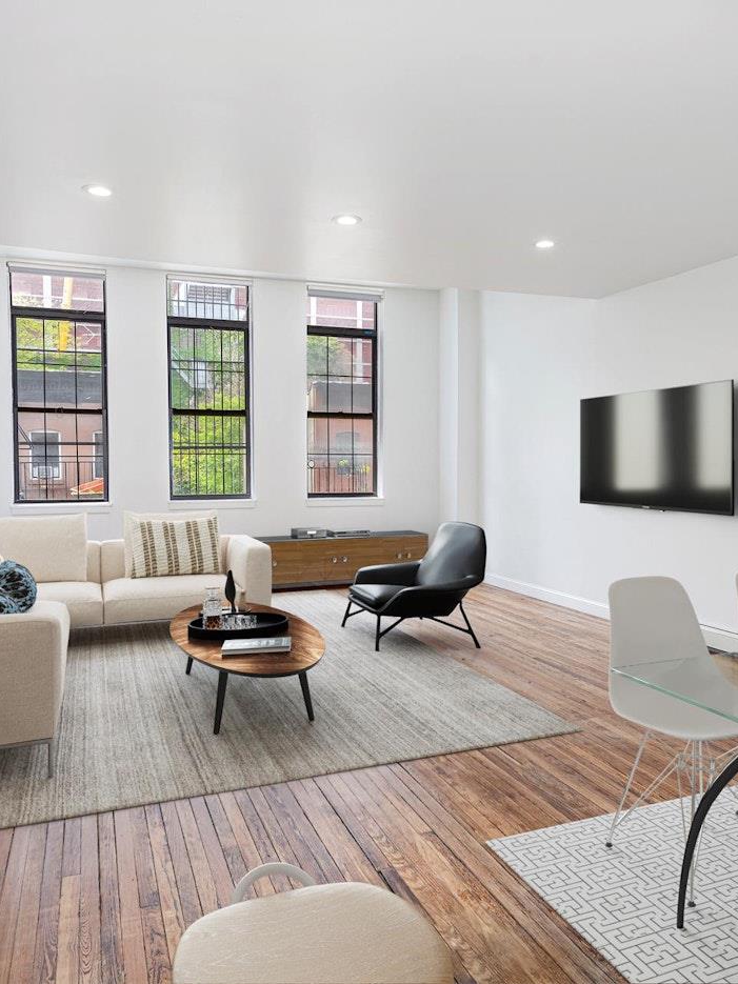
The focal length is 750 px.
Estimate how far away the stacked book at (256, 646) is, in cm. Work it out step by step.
Endpoints: (220, 648), (291, 643)
True size ≈ 34.4 cm
Size in pixels = √((291 - 220)² + (648 - 643)²) = 71 px
Distance from the camera = focal length × true size / size in pixels = 750 × 34.4 / 71 = 363.4 cm
